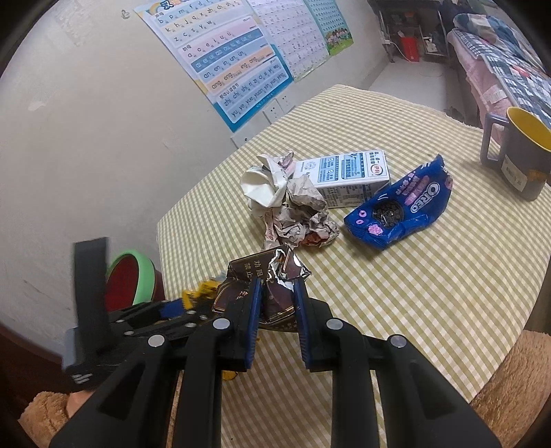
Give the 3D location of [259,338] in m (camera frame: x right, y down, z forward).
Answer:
(-0.016, 0.109, 0.198)

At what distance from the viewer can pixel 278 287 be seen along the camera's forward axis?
0.117m

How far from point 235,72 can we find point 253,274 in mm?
720

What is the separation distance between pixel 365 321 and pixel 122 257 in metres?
0.489

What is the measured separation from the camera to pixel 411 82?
104.9cm

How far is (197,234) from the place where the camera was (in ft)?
1.100

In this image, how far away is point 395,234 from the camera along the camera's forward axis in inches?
6.71

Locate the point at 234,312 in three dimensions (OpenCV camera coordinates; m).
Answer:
(-0.018, 0.036, 0.089)

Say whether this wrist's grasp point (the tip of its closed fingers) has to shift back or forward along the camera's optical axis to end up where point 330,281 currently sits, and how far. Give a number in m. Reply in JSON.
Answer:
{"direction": "forward", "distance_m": 0.072}

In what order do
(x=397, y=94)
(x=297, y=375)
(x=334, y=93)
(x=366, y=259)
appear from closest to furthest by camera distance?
(x=297, y=375) → (x=366, y=259) → (x=334, y=93) → (x=397, y=94)

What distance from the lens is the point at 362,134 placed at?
0.289 m

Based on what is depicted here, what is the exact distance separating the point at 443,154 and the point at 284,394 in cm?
34.0

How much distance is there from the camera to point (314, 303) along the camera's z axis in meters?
0.094

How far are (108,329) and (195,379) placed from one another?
0.109 m

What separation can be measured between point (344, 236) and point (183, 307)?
0.639 feet

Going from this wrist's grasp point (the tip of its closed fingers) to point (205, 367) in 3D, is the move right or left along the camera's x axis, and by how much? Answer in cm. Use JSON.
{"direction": "left", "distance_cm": 2.3}

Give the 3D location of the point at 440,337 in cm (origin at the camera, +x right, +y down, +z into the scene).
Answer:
(14.0, 9.0, 12.2)

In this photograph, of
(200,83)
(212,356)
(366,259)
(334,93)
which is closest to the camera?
(212,356)

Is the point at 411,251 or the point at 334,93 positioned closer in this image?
the point at 411,251

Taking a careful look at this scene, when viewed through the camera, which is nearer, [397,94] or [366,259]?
[366,259]

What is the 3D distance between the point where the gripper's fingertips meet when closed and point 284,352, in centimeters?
9.4

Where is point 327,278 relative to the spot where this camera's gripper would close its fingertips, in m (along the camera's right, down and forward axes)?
(0.051, 0.009, 0.075)

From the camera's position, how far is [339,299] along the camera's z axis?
0.187m

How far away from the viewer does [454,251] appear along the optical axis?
151 millimetres

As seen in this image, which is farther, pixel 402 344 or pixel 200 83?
pixel 200 83

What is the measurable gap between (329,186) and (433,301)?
0.156m

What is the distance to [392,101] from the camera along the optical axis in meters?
0.303
